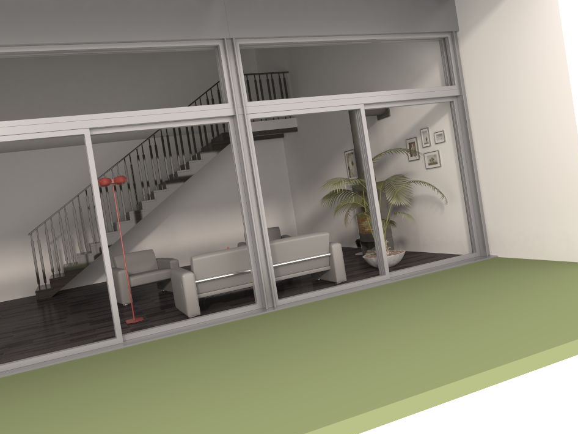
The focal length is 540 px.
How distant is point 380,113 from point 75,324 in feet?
18.7

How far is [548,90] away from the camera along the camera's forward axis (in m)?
6.02

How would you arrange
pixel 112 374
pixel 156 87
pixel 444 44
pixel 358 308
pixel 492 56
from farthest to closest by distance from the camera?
pixel 156 87 > pixel 444 44 > pixel 492 56 > pixel 358 308 > pixel 112 374

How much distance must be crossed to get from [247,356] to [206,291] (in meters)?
2.18

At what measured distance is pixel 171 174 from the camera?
1219 cm

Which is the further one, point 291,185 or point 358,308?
point 291,185

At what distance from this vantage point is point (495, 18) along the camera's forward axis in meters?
6.56

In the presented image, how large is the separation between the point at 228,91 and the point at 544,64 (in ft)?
11.7

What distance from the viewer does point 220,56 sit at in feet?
19.8

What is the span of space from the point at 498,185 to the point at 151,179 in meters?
7.92

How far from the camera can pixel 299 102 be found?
6337 millimetres

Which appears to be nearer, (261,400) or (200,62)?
(261,400)

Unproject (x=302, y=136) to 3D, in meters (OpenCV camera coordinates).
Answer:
(0.30, -1.86, 12.40)

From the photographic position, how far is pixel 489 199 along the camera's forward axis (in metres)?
7.18

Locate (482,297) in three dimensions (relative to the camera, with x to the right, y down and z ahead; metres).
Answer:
(1.84, 0.76, 5.13)

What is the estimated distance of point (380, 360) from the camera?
3.81 metres

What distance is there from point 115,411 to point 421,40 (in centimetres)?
586

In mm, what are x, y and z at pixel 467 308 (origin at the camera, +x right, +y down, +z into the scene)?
(1591, 815, 4820)

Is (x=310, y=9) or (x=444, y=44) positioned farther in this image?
(x=444, y=44)

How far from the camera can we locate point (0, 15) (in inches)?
203

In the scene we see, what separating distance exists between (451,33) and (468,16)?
1.05 ft

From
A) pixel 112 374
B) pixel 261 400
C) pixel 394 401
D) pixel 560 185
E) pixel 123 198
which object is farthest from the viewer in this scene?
pixel 123 198

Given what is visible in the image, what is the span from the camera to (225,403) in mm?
3485
